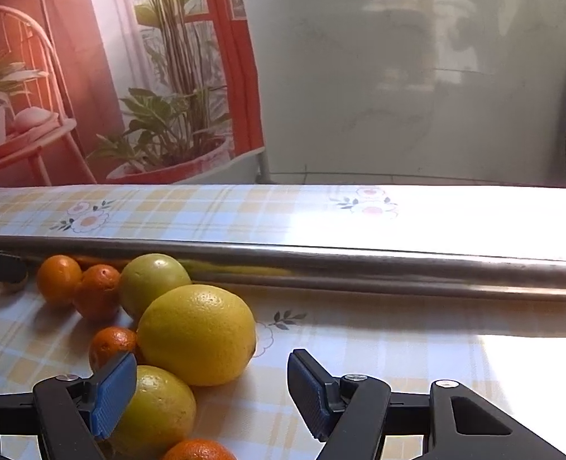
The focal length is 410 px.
[request] How far are the tangerine at (198, 456) and the yellow citrus at (156, 410) from each other?
a: 1.4 centimeters
b: 2.9 centimeters
[reply] b
[request] Estimate the distance from the camera to the yellow citrus at (156, 410).
a: 16.7 centimeters
b: 35.4 centimeters
[reply] a
[request] So how far is pixel (432, 262) from the big lemon at (196, 335)?
a: 15.1 centimeters
b: 9.3 centimeters
[reply] a
[request] Can you tell how far the big lemon at (196, 335) is from the camera?
a: 10.6 centimeters
b: 35.8 centimeters
c: 19.5 centimeters
d: 5.7 centimeters
[reply] c
[request] From where the camera sits, does the pipe at (399, 267) lie nearer than the tangerine at (198, 456)?
a: Yes
b: No
[reply] b
[request] If I'm looking through this camera, how far away is pixel (447, 333)?
a: 14.9 centimeters
b: 23.6 centimeters
[reply] b
[request] Quick one: pixel (373, 108) nearer the lens than pixel (92, 143)?
a: No
b: Yes
[reply] a
[request] Does pixel (432, 262) sit beyond the 60 centimeters mark from the camera?
a: No
b: Yes
[reply] a
